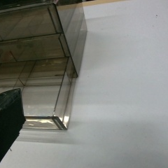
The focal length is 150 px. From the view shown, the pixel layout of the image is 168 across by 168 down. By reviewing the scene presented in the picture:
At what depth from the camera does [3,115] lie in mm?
68

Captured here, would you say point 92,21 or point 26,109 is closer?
point 26,109

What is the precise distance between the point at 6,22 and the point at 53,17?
57 mm

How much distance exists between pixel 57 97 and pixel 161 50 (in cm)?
16.6

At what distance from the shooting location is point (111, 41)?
265 millimetres

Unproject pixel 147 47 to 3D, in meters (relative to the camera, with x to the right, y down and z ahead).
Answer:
(0.099, -0.055, 0.234)

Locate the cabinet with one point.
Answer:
(8,38)

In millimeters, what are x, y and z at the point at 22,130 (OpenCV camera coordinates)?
(-72, 54, 177)

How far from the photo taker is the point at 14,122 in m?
0.076

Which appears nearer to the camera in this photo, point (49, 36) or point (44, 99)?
point (49, 36)

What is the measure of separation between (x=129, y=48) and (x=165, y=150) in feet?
0.518

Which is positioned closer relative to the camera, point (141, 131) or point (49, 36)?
point (141, 131)

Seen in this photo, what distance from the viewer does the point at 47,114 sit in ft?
0.606

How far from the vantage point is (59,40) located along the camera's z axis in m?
0.174

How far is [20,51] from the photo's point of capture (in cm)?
19.5

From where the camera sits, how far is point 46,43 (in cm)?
18.0

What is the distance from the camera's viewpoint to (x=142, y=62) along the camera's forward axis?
0.215 meters

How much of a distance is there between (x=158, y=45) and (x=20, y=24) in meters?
0.196
